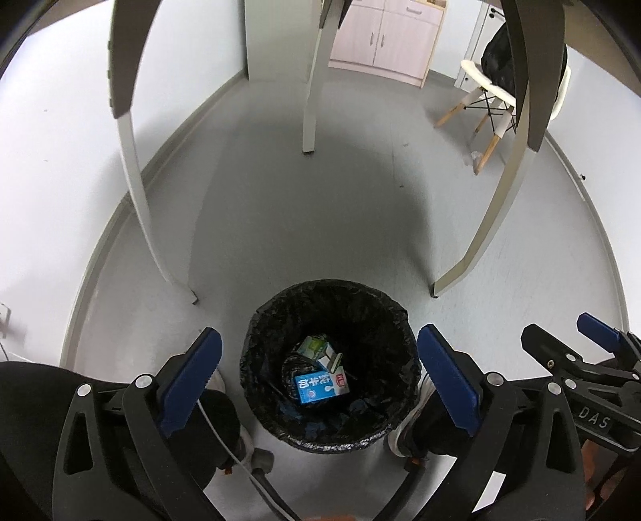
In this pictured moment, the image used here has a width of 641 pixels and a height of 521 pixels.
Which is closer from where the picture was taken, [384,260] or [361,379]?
[361,379]

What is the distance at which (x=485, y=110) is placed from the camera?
1371 millimetres

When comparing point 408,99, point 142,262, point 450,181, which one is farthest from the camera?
point 408,99

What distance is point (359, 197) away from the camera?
774 millimetres

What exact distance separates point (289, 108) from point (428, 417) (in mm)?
1284

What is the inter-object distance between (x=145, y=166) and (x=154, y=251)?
0.617m

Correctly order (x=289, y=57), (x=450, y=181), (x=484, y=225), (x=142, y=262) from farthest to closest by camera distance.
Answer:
(x=289, y=57)
(x=450, y=181)
(x=142, y=262)
(x=484, y=225)

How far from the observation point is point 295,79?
46.32 inches

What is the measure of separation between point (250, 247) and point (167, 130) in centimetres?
68.2

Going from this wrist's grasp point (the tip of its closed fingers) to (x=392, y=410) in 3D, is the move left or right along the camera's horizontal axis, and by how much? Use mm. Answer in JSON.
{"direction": "right", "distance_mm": 103}

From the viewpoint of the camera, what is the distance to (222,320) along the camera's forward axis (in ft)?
1.873

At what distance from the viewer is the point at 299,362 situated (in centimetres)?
51.9

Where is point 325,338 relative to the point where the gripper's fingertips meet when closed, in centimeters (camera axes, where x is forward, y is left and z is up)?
(38.7, -1.5, -12.8)

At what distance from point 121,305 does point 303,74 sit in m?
1.461

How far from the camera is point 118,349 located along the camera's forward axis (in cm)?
49.6

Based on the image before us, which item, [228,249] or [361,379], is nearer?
[361,379]

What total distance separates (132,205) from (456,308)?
3.721ft

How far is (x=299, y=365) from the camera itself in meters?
0.511

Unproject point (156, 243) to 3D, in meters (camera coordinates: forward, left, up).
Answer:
(0.369, 0.287, 0.034)

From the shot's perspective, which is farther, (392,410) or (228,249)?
(228,249)

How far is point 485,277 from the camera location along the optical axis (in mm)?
674

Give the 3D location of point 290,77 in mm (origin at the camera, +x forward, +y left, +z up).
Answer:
(1166, 165, 1114)

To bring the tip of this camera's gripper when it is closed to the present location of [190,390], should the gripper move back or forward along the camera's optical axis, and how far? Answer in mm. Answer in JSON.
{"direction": "back", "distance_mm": 53}

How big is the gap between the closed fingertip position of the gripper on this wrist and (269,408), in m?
0.244

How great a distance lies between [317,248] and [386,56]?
1.546 meters

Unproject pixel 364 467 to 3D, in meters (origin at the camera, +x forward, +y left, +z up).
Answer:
(0.425, -0.110, -0.482)

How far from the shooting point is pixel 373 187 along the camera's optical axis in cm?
80.1
